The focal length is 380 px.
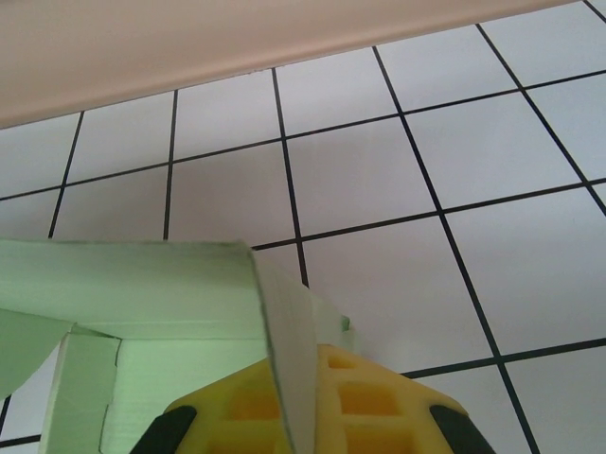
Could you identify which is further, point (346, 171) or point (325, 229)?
point (346, 171)

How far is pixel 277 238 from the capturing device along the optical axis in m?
0.267

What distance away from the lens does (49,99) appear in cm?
39.5

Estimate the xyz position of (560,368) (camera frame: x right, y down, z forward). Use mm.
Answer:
(138, 74, 198)

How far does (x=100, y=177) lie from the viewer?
327 millimetres

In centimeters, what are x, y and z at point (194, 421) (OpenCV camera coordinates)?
(-1.8, 3.1, 6.0)

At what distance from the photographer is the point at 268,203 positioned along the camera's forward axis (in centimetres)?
28.4

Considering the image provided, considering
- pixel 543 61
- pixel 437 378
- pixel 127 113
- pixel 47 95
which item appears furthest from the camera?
pixel 47 95

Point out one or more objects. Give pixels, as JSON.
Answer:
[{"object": "long green panel", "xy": [123, 274]}]

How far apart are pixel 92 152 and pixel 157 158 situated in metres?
0.071

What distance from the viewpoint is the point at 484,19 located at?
0.357 meters

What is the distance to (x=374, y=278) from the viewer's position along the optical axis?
0.789 ft

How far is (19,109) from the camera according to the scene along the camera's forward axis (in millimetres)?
397

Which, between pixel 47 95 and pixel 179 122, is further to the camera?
pixel 47 95

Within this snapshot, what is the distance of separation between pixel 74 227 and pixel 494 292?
31.4 cm

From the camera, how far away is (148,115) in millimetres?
359

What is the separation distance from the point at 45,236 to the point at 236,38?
25.3 centimetres

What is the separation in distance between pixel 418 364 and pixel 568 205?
148 millimetres
